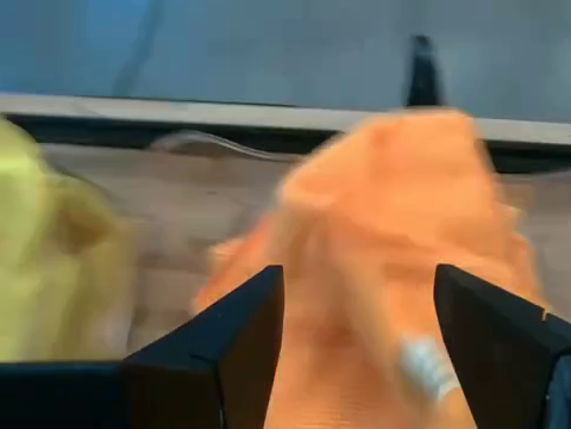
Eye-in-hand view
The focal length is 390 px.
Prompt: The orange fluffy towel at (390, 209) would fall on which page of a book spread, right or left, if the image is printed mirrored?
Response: Left

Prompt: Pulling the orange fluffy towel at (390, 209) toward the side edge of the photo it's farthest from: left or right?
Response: Left

